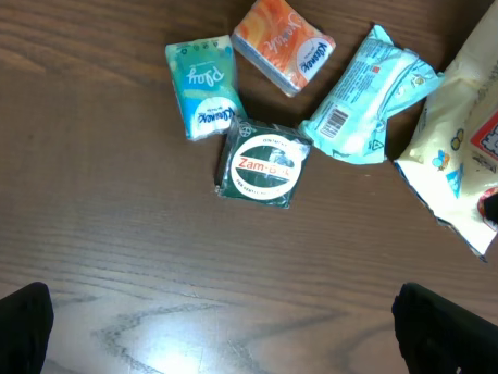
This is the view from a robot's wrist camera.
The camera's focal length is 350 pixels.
In this image, the depth of the orange pack is roughly 28.3 centimeters.
The horizontal offset in the image from the tool tip to the teal packet seen at (388, 79) is 13.8 centimeters right.
Lining up the fingers on the orange pack means moving them 5.3 centimeters right and 4.2 centimeters up.
